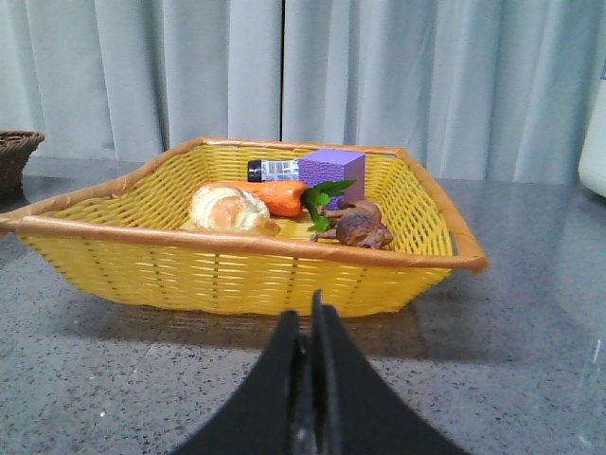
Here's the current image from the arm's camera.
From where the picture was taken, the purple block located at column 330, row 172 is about 521 millimeters away.
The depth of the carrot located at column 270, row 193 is 510 millimeters.
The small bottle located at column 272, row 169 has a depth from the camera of 572 millimeters.
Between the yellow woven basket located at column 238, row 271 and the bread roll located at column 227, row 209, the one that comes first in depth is the yellow woven basket.
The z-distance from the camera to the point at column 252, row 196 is 497 millimeters.
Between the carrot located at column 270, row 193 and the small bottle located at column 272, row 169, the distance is 70 millimeters.
